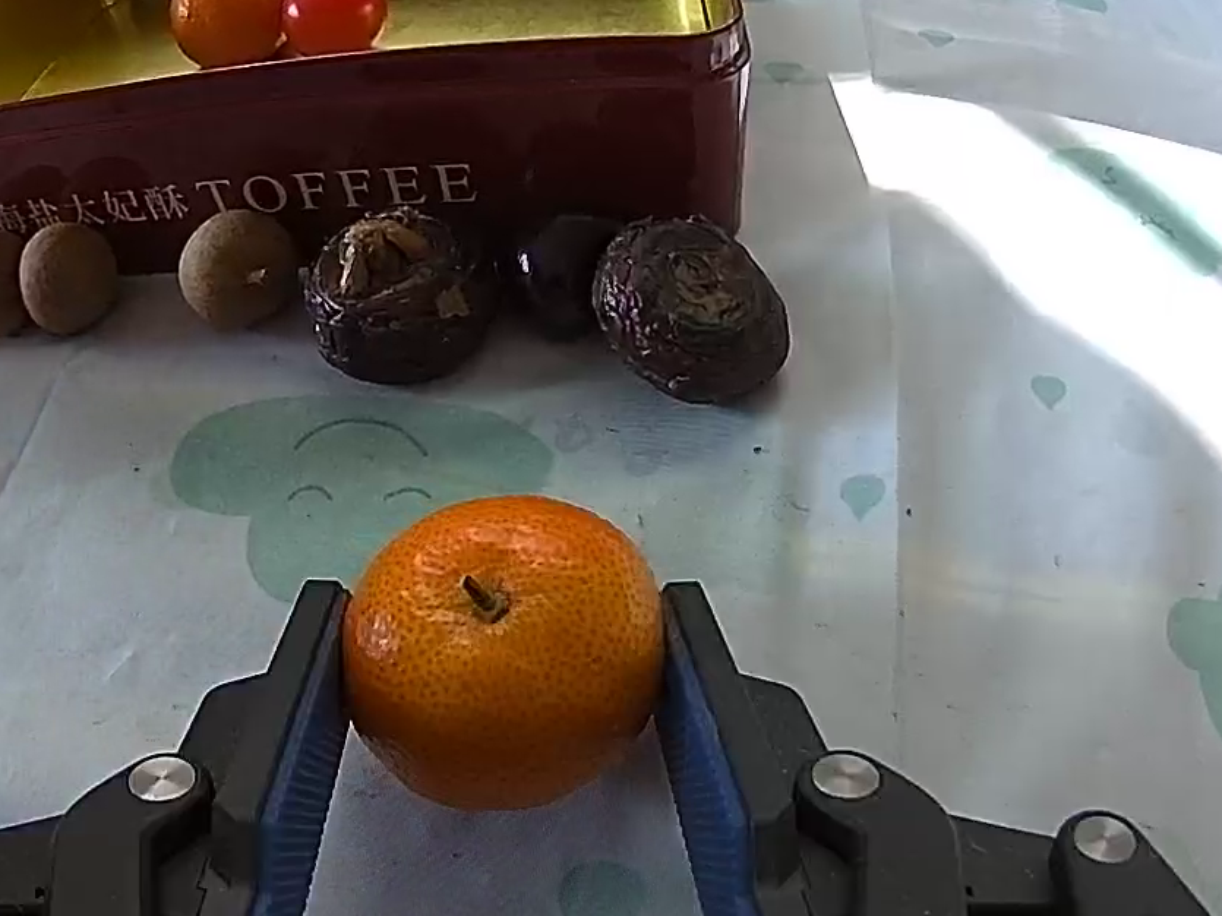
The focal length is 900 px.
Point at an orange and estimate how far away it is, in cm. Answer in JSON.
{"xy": [502, 634], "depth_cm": 9.7}
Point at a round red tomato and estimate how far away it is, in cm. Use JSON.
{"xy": [331, 13], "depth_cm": 24.4}
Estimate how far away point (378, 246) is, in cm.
16.0
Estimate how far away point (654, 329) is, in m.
0.150
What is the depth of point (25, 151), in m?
0.181
